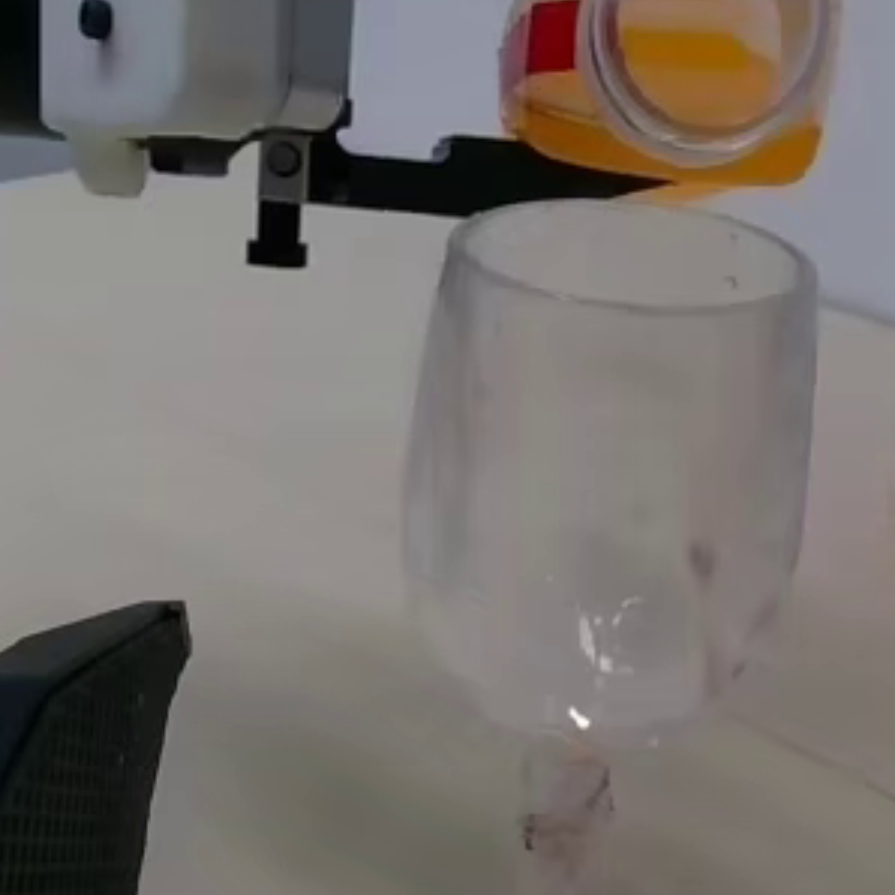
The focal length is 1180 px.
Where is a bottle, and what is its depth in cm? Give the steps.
Position in the image: (677, 52)
Opposite edges: (510, 21), (832, 61)
Span in the image = sqrt((832 - 510)^2 + (61 - 21)^2) = 324 px
Real span: about 5.5 cm
Distance from the camera = focal length * real span / span in the image = 1180 * 5.5 / 324 = 20.0 cm
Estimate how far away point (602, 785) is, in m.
0.236
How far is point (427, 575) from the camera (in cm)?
19.9
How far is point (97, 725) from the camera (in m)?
0.082
